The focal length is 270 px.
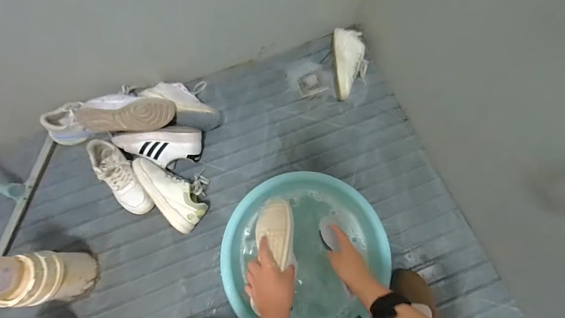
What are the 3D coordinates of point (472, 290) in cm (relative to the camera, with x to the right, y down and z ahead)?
(48.2, 33.5, 68.6)

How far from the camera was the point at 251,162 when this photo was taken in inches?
32.80

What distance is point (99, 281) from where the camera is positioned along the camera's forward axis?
72.5 centimetres

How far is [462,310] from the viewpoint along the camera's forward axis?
677 mm

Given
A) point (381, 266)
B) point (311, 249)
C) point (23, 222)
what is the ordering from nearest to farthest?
point (381, 266) < point (311, 249) < point (23, 222)

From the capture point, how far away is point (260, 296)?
1.666ft

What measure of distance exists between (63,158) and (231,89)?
0.55 m

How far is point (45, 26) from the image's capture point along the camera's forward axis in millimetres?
750

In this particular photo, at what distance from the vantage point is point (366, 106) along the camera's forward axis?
84.3 cm

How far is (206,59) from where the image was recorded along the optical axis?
908 millimetres

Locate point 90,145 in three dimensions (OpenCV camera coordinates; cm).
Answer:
(-53.6, -3.7, 75.5)

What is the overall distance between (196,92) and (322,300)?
27.81 inches

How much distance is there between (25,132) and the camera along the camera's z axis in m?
0.83

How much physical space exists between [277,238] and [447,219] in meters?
0.49

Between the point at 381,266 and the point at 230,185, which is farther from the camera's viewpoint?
the point at 230,185

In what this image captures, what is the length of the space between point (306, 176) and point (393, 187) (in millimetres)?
267

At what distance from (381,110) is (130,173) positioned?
752 mm

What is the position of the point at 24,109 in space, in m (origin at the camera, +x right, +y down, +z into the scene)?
(-0.768, -0.147, 0.804)

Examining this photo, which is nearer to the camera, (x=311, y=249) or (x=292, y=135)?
(x=311, y=249)

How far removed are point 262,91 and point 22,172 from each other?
810 millimetres

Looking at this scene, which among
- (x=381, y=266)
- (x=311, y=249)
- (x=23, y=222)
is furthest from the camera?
(x=23, y=222)

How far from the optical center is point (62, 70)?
2.720 ft

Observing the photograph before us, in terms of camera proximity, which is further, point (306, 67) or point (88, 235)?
point (306, 67)
